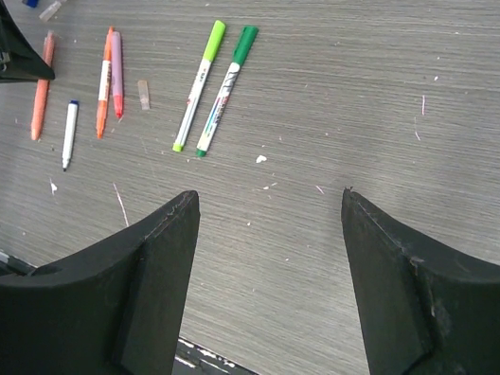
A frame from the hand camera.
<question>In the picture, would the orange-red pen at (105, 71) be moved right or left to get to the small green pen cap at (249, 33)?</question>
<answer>right</answer>
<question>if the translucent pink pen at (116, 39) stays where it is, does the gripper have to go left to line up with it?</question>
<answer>yes</answer>
